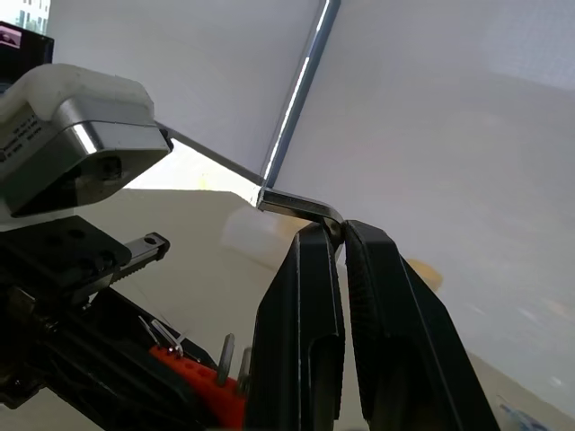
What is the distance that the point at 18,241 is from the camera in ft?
0.38

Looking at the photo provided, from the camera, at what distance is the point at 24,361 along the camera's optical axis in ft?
0.37

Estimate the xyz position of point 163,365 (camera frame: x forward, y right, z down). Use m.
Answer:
(0.113, -0.039, 0.049)

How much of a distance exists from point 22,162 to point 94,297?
0.206ft

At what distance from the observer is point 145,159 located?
0.12m

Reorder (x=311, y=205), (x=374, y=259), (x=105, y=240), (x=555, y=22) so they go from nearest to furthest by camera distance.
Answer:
(x=374, y=259) < (x=311, y=205) < (x=105, y=240) < (x=555, y=22)

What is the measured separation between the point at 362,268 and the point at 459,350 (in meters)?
0.02

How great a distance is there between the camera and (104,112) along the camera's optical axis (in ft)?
0.33

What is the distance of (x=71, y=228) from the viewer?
0.449 ft

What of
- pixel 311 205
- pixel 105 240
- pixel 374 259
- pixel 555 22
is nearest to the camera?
pixel 374 259

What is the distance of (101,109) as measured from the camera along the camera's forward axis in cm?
10.0

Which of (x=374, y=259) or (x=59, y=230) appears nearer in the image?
(x=374, y=259)

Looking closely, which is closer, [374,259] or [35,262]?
[374,259]

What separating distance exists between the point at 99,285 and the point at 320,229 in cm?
9.1

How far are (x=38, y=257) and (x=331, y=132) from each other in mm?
788

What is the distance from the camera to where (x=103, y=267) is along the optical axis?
130mm

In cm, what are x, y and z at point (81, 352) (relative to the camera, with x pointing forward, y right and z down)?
(10.9, -6.3, 4.3)

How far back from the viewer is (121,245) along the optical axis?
0.15m

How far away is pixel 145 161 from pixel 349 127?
0.76 meters

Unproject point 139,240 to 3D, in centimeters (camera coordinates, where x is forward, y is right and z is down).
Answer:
(16.3, -6.7, 1.2)

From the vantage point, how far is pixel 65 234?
0.13 metres

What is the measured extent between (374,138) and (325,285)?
77.7 centimetres

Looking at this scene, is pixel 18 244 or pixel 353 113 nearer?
pixel 18 244
